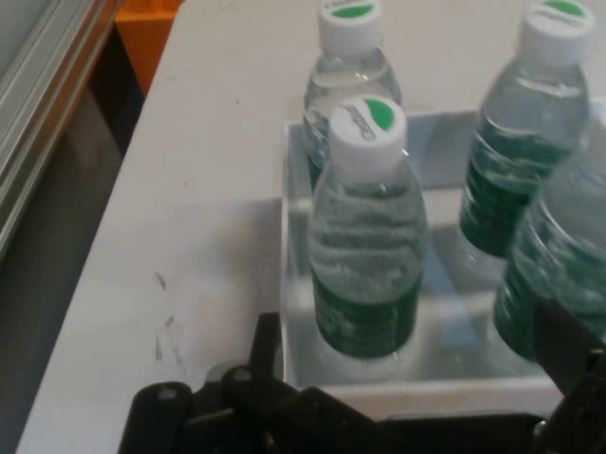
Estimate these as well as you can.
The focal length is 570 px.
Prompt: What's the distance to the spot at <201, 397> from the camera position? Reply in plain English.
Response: The camera is separated from the spot at <201, 397> by 4.8 in.

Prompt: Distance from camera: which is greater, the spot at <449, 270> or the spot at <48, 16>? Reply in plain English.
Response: Looking at the spot at <449, 270> and the spot at <48, 16>, the one further back is the spot at <48, 16>.

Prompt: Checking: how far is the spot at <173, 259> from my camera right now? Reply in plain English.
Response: The depth of the spot at <173, 259> is 16.9 in.

